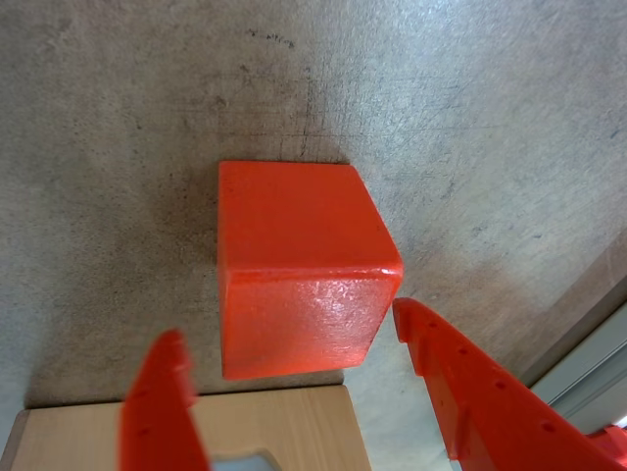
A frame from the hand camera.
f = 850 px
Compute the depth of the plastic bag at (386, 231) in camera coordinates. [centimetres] No plastic bag in view, so I can't say.
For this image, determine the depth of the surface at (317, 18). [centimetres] Roughly 13.6 centimetres from the viewpoint.
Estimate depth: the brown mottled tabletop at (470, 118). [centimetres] Close to 16.1 centimetres.
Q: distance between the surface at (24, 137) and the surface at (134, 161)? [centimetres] I'd say 1.9 centimetres.
